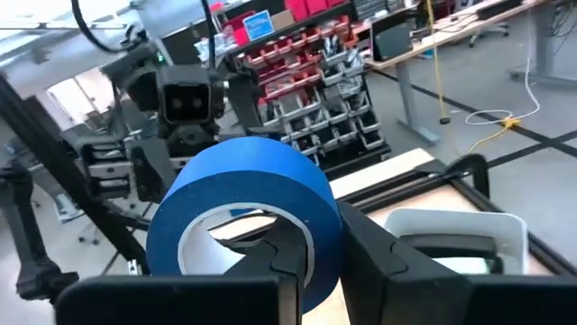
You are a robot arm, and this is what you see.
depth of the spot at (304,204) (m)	0.08
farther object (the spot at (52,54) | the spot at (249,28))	spot at (52,54)
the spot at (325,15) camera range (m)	2.02
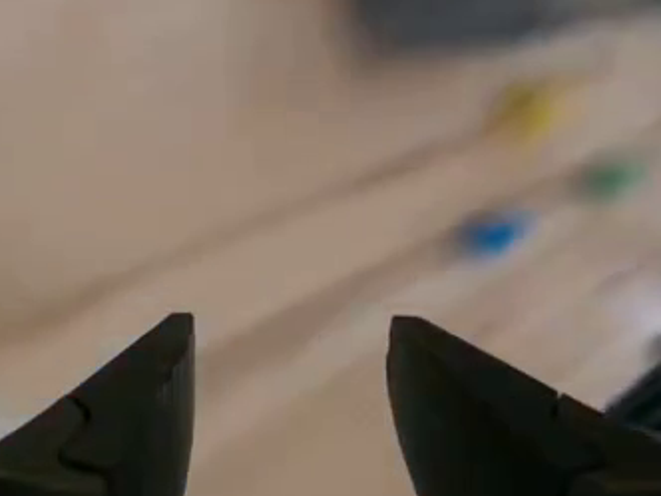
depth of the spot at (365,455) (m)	0.37
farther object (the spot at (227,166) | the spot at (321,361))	spot at (321,361)
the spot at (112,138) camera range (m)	0.26
